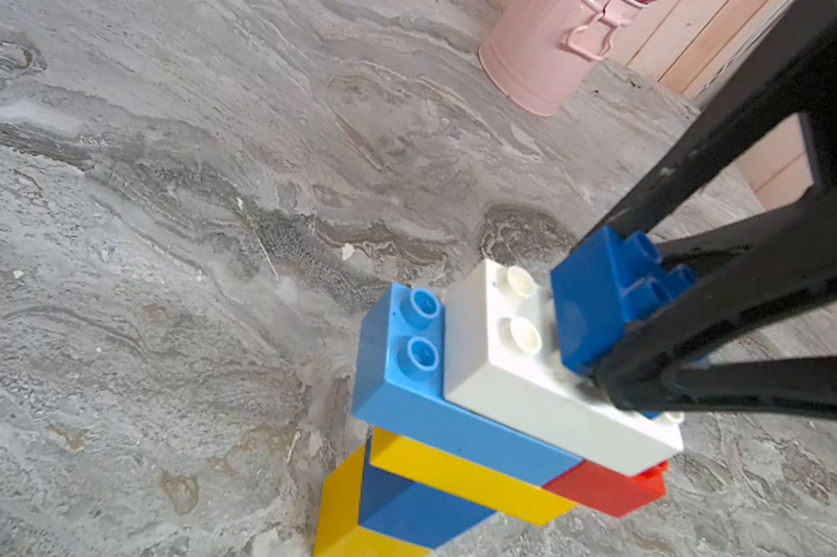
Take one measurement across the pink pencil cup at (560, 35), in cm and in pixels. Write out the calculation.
True size: about 8.1 cm
Opposite edges: (513, 0), (595, 61)
Apparent size = sqrt((595 - 513)^2 + (61 - 0)^2) = 102 px
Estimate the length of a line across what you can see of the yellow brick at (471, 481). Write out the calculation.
True size: about 5.2 cm
Opposite edges: (370, 445), (562, 514)
Apparent size = sqrt((562 - 370)^2 + (514 - 445)^2) = 204 px
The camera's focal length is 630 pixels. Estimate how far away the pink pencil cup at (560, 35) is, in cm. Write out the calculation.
Depth = focal length * true size / apparent size = 630 * 8.1 / 102 = 50.0 cm
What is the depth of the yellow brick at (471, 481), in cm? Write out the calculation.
Depth = focal length * true size / apparent size = 630 * 5.2 / 204 = 16.1 cm
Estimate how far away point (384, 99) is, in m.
0.431
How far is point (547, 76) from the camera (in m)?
0.521
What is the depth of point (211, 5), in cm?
39.1
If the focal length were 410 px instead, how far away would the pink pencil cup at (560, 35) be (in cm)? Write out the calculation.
Depth = focal length * true size / apparent size = 410 * 8.1 / 102 = 32.6 cm
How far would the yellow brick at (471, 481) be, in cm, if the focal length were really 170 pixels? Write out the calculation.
Depth = focal length * true size / apparent size = 170 * 5.2 / 204 = 4.3 cm
